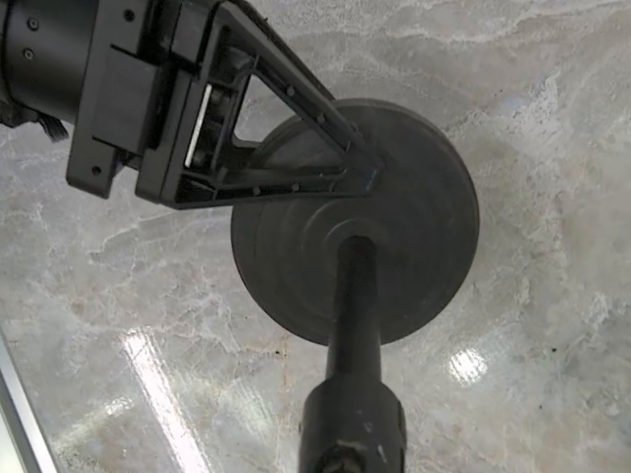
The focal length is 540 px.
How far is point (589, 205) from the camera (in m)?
0.32
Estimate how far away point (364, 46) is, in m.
0.35
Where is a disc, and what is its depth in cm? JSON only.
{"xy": [414, 217], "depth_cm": 23.2}
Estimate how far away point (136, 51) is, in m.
0.16
